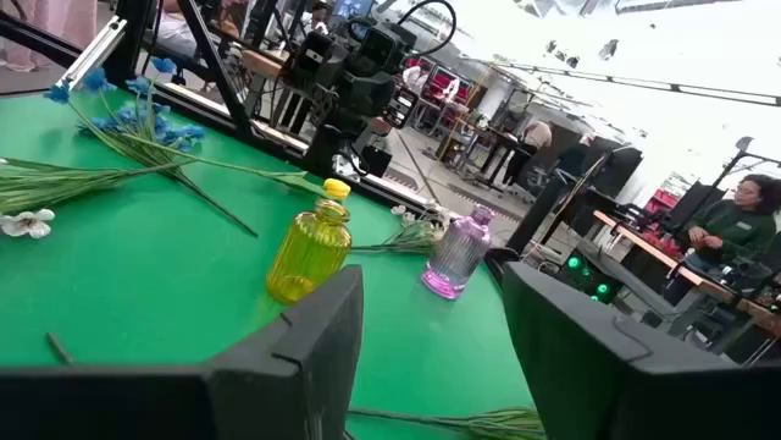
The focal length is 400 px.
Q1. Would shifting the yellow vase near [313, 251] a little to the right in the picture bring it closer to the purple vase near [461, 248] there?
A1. yes

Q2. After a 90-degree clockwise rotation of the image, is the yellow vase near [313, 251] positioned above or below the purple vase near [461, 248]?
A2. above

